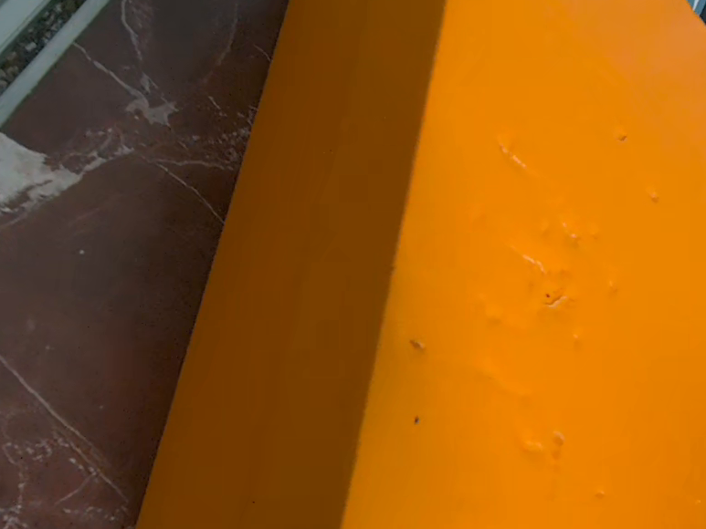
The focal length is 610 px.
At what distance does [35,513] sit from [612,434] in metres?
0.180

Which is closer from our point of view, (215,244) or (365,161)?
(365,161)

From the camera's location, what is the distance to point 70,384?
0.204 metres

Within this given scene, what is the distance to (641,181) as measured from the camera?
0.690 feet

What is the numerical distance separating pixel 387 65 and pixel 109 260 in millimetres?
117

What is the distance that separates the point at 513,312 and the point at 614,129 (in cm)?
8.1

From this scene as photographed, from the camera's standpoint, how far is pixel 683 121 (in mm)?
234

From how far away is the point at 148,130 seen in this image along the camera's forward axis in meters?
0.232

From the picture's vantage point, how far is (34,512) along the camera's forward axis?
0.634 feet

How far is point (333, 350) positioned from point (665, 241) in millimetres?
138

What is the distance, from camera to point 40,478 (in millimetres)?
196

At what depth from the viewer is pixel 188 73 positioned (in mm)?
245

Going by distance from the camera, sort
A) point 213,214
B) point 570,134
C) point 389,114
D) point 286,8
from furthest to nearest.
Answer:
point 286,8
point 213,214
point 570,134
point 389,114

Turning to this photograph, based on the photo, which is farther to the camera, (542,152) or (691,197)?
(691,197)

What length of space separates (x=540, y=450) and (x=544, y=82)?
99 mm

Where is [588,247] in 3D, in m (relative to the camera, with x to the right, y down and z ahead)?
(0.072, -0.005, 0.186)

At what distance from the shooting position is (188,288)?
23.3cm

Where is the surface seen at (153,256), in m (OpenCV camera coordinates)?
(-0.072, -0.002, 0.227)

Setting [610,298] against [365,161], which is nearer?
[365,161]

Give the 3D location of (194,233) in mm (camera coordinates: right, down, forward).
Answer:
(-60, -11, 237)

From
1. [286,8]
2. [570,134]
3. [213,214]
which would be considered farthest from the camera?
[286,8]

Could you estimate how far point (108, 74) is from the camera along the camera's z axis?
0.226 metres

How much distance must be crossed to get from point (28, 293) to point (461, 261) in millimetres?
141
